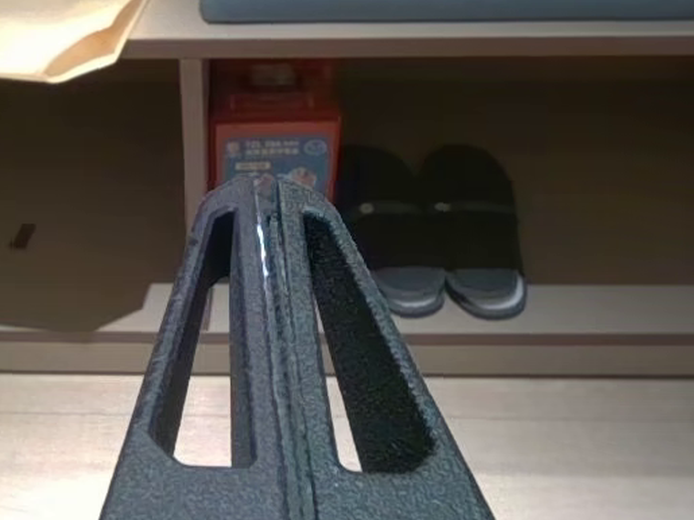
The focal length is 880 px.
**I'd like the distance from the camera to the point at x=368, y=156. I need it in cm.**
112.5 cm

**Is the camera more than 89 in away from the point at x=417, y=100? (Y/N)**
N

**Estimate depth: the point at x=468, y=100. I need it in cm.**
127.1 cm

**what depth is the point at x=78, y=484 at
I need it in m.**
0.860 m

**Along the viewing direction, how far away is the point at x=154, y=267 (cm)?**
99.0 cm

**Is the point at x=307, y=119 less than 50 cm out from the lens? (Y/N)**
N

